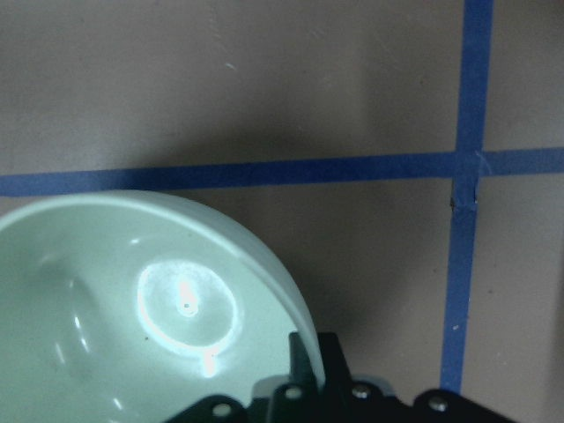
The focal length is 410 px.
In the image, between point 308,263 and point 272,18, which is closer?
point 272,18

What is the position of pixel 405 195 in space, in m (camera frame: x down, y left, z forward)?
(-0.007, -0.050, 0.166)

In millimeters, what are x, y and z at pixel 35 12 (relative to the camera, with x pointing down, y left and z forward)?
(-76, 94, 155)

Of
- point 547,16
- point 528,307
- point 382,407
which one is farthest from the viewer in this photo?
point 528,307

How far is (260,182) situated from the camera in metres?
0.169

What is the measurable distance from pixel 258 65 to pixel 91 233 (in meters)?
0.093

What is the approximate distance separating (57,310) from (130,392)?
0.165 ft

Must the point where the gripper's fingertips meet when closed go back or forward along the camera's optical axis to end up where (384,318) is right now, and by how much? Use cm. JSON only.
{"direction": "forward", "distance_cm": 2.4}

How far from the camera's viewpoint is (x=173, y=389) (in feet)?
0.625

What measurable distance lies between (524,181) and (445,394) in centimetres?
9.6

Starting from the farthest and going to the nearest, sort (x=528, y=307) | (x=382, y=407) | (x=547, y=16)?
(x=528, y=307) → (x=547, y=16) → (x=382, y=407)

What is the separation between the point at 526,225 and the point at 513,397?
0.286 ft

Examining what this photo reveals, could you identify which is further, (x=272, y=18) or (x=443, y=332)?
(x=443, y=332)

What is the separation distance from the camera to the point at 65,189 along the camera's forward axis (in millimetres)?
178

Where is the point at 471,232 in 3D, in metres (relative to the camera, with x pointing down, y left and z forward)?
(0.008, -0.077, 0.168)

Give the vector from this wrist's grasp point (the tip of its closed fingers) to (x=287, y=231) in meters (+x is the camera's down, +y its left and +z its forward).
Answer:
(-0.050, 0.010, 0.014)

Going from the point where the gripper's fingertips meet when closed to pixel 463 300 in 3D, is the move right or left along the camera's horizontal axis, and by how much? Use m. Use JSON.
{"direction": "right", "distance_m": 0.066}

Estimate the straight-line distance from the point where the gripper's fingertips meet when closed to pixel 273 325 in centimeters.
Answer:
2.3

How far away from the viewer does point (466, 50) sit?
0.147 metres

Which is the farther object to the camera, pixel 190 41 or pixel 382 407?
pixel 190 41

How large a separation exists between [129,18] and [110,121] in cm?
4.0

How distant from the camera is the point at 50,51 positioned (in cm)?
15.9

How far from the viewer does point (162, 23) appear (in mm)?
153

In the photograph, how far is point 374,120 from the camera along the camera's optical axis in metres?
0.157

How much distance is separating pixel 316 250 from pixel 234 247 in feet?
0.164

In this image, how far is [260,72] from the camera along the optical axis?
0.510ft

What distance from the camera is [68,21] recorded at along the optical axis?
15.5 cm
